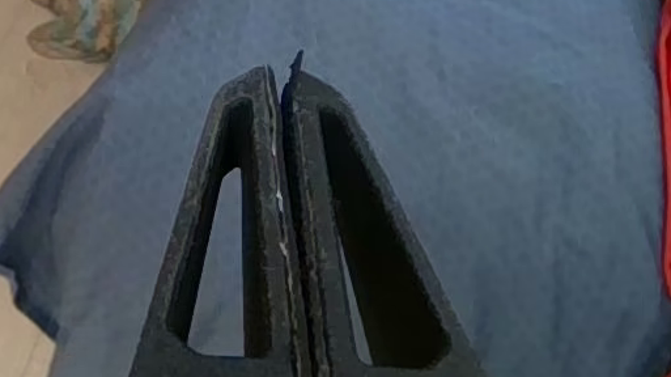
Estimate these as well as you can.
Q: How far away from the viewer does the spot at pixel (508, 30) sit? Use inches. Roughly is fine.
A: 16 inches
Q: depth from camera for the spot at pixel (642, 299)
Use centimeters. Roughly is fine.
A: 37 centimeters
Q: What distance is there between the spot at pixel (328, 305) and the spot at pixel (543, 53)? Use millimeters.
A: 324 millimeters
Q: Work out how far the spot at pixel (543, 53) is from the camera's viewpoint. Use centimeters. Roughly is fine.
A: 39 centimeters
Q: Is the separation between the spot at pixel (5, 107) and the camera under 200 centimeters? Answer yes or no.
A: yes
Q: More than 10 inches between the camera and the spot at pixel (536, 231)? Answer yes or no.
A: yes
